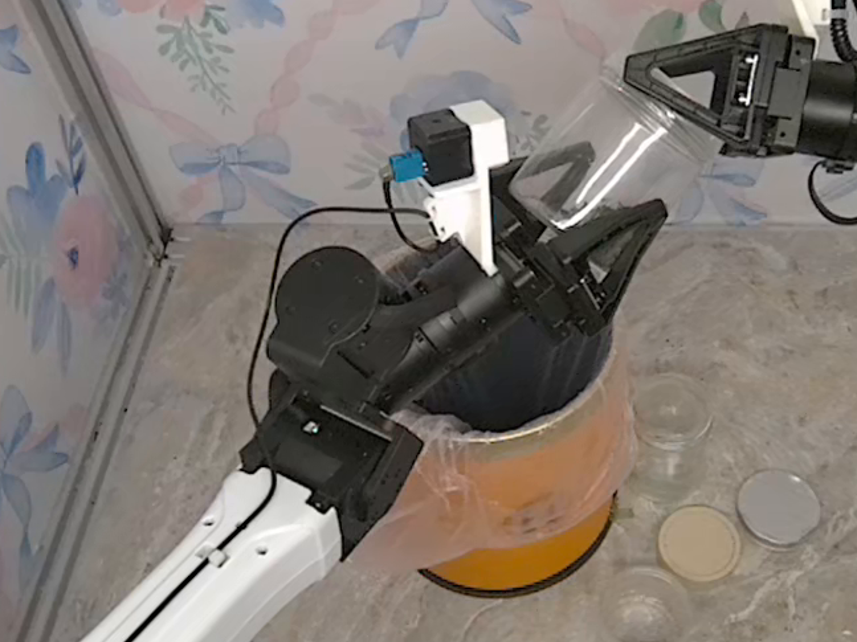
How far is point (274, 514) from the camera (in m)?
0.519
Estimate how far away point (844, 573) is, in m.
0.955
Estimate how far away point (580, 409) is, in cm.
75.4
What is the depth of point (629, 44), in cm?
106.8
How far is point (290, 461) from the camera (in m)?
0.547
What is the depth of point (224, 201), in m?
1.240
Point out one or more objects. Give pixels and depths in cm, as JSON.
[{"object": "beige jar lid", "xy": [696, 543], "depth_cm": 95.8}, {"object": "grey metal jar lid", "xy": [772, 507], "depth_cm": 99.2}, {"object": "glass jar with tea leaves", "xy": [670, 412], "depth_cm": 93.7}, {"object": "orange trash bin", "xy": [537, 510], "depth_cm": 82.2}]
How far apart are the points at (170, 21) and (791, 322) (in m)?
0.760
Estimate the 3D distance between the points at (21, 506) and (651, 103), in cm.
80.1
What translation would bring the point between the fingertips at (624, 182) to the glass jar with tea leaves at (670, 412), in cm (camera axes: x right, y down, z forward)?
6.2, 16.8, 32.7
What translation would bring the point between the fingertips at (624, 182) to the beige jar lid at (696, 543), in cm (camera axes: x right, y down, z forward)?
8.8, 29.6, 34.8
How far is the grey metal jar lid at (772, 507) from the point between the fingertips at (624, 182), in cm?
49.6
